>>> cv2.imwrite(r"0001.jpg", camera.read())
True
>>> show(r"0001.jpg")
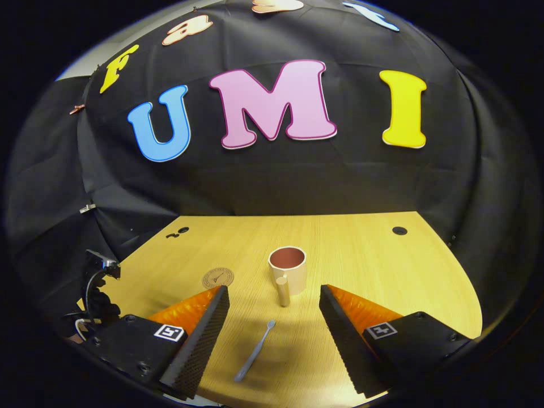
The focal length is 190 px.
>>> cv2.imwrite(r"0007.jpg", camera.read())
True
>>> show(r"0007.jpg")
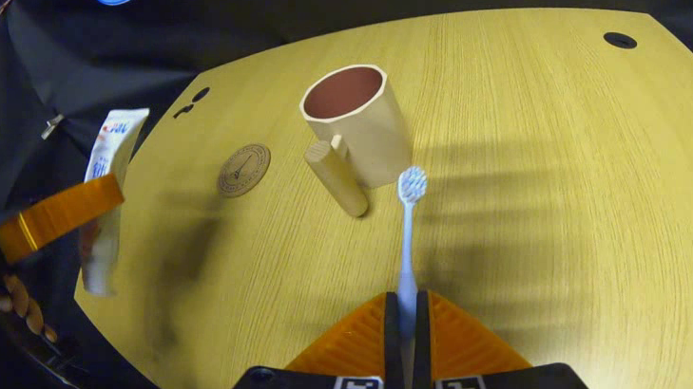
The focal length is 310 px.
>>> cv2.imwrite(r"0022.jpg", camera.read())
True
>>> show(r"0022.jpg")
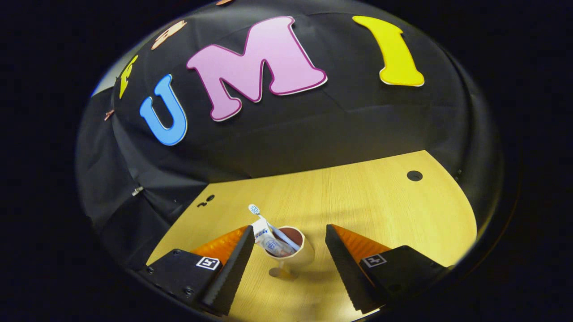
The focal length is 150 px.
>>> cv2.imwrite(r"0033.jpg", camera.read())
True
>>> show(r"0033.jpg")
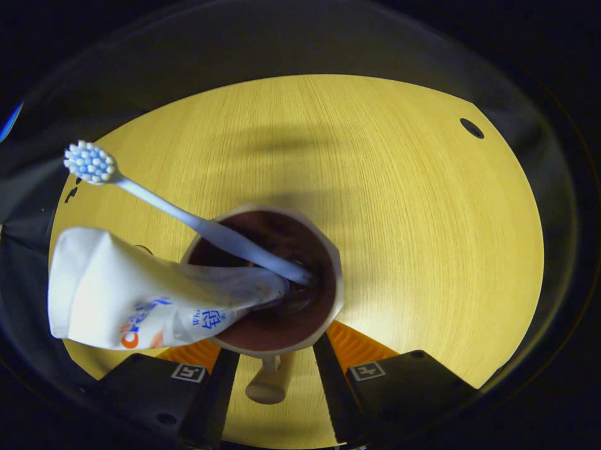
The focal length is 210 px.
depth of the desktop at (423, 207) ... 18.9 cm
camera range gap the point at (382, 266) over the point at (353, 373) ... 11.6 cm
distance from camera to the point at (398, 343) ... 15.3 cm
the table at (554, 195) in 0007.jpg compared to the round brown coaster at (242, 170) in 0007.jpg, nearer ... the table
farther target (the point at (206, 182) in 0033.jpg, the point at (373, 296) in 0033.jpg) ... the point at (206, 182) in 0033.jpg
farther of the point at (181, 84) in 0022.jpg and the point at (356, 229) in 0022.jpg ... the point at (181, 84) in 0022.jpg
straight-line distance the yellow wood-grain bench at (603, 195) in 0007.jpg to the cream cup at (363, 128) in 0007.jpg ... 21.3 cm
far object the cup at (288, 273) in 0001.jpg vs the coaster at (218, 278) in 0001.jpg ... the coaster
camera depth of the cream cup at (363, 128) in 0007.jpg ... 23.2 cm
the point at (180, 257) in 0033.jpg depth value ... 18.6 cm
